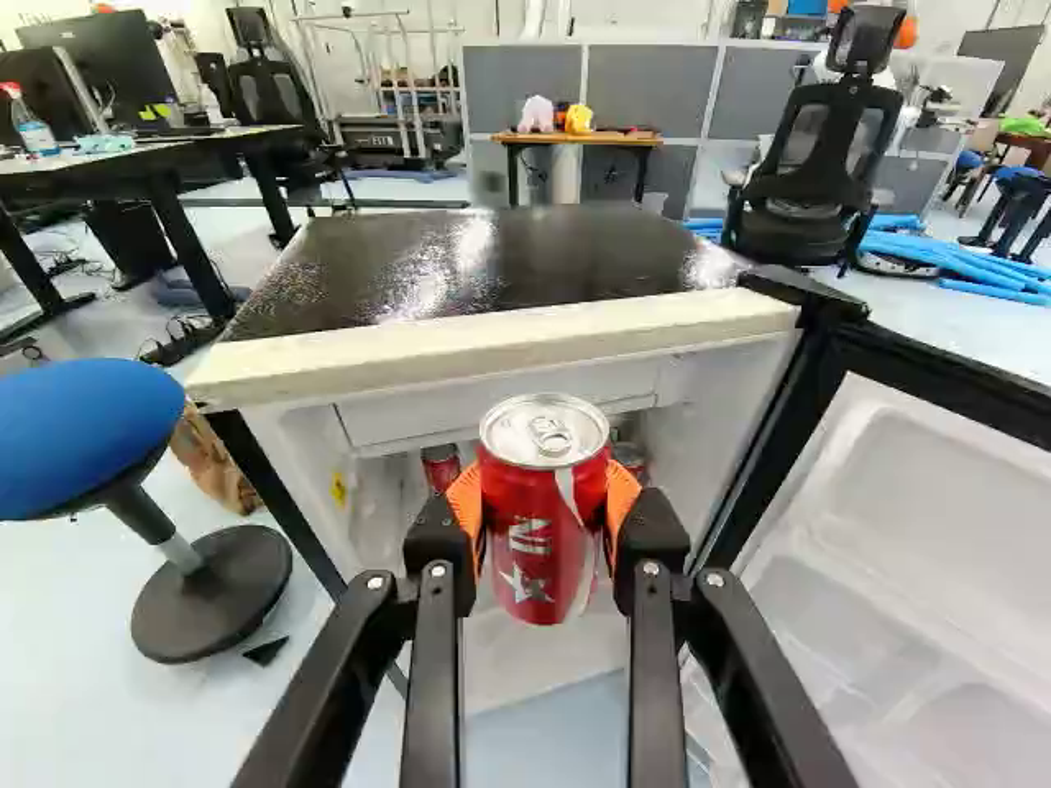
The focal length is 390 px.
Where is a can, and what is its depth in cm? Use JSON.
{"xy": [546, 442], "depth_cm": 16.3}
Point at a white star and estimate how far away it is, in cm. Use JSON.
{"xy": [527, 590], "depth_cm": 18.2}
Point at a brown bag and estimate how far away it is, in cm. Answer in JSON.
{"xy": [194, 442], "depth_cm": 103.7}
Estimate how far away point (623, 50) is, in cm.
243.4
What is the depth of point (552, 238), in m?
0.450
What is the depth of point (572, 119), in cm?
239.1
